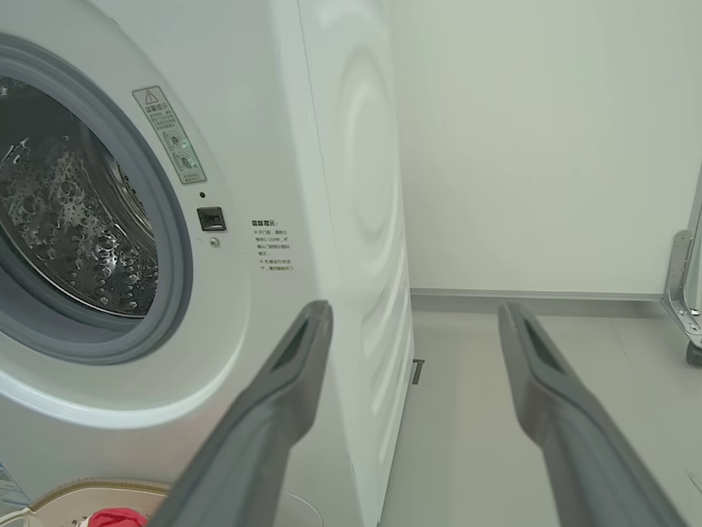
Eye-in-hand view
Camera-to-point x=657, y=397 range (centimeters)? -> 67.7
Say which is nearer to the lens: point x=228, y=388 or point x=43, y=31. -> point x=43, y=31
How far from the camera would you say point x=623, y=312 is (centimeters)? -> 93.4
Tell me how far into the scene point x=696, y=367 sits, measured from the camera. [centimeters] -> 72.6
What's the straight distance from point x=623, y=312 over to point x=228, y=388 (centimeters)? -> 91.3
